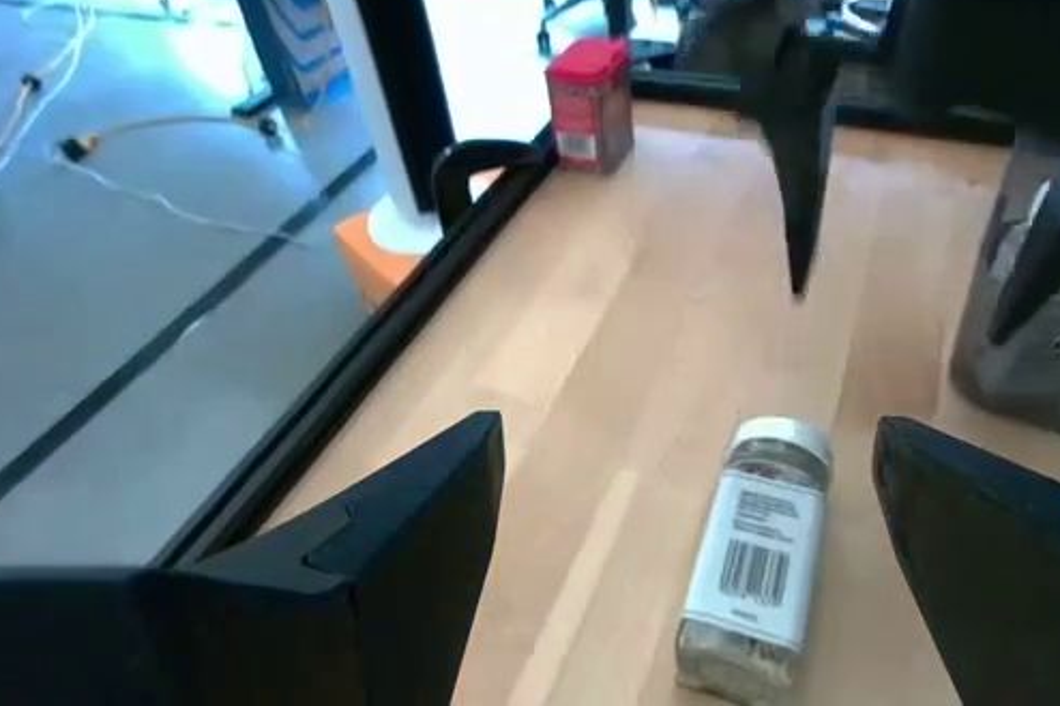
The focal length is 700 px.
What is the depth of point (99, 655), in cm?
3.6
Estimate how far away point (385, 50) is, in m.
1.222
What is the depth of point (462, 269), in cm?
45.2
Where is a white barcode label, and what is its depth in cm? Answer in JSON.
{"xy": [747, 597], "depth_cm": 24.6}
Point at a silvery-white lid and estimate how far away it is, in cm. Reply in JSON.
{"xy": [777, 428], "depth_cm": 29.8}
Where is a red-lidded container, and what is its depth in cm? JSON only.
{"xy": [591, 71], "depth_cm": 47.6}
